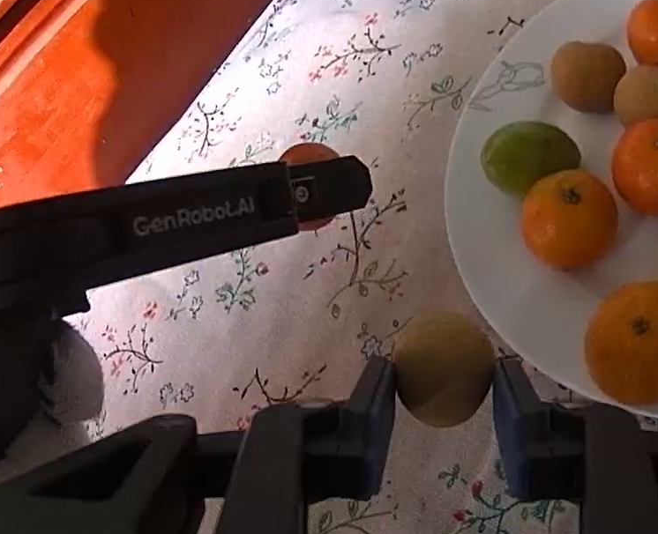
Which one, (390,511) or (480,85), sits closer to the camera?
(390,511)

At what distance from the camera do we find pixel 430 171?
0.278 metres

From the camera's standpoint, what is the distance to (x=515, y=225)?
0.736 ft

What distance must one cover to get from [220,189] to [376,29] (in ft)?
0.806

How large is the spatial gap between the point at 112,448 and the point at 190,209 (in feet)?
0.220

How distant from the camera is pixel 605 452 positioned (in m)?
0.079

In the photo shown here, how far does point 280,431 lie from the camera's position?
0.295ft

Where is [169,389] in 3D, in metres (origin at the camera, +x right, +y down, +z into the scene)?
(-0.077, 0.058, 0.306)

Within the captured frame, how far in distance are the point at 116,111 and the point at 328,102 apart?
0.537 ft

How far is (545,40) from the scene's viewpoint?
257 mm

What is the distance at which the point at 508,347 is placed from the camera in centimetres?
21.7

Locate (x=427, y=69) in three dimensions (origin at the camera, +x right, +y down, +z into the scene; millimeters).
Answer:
(47, -98, 313)

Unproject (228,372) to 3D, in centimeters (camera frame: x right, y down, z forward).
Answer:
(-4.5, 4.7, 28.8)

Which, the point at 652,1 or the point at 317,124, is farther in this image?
the point at 317,124

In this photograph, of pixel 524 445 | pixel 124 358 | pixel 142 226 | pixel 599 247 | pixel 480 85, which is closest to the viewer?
pixel 524 445

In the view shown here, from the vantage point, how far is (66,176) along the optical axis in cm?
42.4

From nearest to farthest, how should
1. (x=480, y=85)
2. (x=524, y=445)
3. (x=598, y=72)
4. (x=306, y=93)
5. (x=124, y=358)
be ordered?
(x=524, y=445) < (x=598, y=72) < (x=480, y=85) < (x=124, y=358) < (x=306, y=93)

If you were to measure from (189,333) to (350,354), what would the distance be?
9.8cm

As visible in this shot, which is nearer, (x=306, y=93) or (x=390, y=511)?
(x=390, y=511)

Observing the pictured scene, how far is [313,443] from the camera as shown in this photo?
0.095 m

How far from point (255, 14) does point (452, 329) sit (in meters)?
0.376

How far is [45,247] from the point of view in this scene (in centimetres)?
12.0

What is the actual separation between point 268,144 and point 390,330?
0.157 metres
